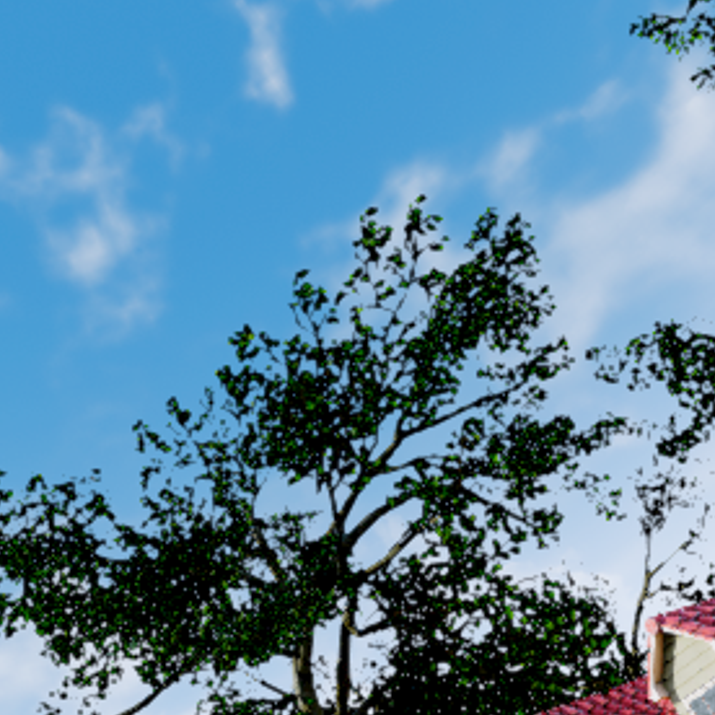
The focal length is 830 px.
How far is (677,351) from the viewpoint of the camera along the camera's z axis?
91.8 ft

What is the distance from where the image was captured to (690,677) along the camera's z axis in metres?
16.4

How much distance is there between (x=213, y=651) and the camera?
12.1m

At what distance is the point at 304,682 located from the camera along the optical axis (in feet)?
94.8

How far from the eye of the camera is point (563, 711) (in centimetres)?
2012

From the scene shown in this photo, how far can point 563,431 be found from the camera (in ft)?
139

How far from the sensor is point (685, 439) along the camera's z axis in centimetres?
2996

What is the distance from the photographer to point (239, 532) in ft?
94.0

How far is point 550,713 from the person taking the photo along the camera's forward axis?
19938mm
